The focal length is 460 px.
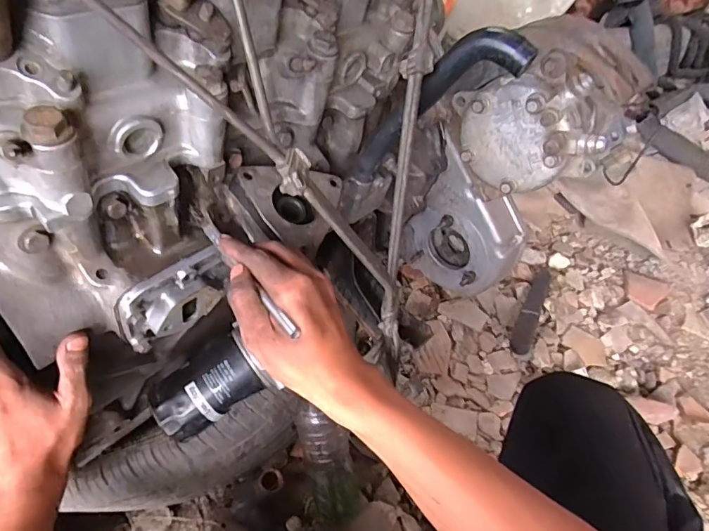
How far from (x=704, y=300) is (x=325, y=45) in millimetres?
981

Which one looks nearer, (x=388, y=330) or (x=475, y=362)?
(x=388, y=330)

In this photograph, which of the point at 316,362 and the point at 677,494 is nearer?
the point at 316,362

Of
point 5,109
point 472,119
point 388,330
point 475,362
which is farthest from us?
point 475,362

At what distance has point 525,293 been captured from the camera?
36.39 inches

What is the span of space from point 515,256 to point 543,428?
0.221 m

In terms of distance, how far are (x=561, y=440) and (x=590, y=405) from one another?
0.050m

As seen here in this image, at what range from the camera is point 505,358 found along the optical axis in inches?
33.86

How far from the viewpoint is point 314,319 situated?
0.321m

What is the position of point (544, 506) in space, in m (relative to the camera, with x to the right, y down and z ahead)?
(0.132, 0.168, 0.322)

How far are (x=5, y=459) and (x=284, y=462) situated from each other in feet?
1.410

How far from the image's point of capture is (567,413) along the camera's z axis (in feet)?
1.660

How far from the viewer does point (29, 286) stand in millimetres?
332

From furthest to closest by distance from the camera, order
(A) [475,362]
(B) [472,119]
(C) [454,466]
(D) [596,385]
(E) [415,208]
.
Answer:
(A) [475,362]
(E) [415,208]
(D) [596,385]
(B) [472,119]
(C) [454,466]

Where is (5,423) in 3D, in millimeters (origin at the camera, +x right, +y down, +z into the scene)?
(-257, 116, 341)

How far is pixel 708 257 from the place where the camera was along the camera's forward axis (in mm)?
1023

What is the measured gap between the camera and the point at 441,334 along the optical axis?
87.5 cm

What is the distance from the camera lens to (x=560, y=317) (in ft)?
2.974

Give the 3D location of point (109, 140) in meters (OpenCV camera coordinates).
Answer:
(-0.163, -0.083, 0.308)

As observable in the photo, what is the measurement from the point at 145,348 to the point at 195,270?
0.269 ft

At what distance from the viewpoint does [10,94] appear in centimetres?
27.1

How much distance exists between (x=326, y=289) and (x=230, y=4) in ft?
0.697

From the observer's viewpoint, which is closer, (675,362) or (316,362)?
(316,362)
